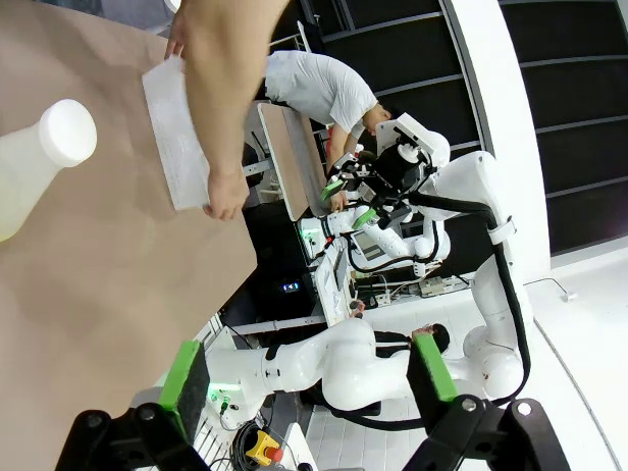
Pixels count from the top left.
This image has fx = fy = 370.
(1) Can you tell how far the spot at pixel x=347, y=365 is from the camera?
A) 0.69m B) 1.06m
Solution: A)
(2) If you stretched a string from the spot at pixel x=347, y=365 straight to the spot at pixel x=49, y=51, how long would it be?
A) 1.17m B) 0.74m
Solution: B)
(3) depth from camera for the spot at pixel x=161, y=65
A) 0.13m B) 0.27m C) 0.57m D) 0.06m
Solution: C)
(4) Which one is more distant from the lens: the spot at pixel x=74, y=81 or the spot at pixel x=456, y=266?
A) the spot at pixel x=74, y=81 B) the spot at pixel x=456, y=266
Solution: B)
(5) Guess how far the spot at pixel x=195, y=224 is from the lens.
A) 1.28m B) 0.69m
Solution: B)
